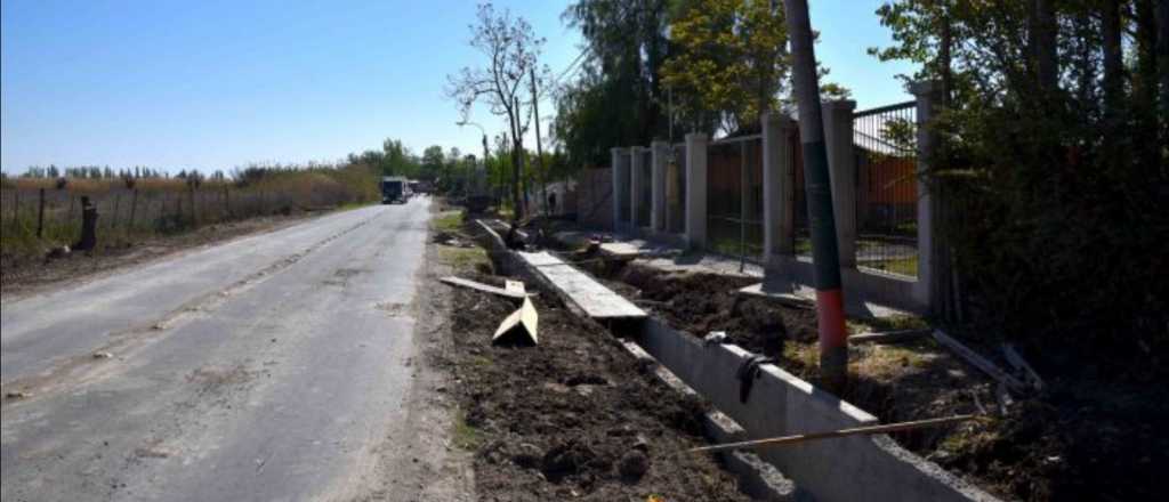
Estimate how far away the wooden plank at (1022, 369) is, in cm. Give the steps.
Edge pixels: (1001, 344), (1041, 388)
True size ≈ 40.7 cm
Apparent size = √((1041 - 1001)² + (388 - 344)²) = 59 px
Focal length ≈ 1010 px
Depth = focal length · true size / apparent size = 1010 · 40.7 / 59 = 696.7 cm
